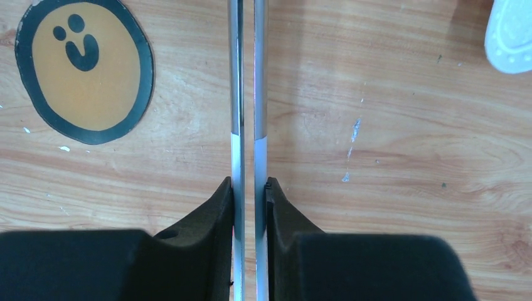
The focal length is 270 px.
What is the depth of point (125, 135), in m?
0.175
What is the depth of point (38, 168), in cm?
18.5
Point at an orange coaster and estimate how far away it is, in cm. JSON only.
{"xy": [83, 54], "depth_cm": 16.0}
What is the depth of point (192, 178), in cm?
18.3
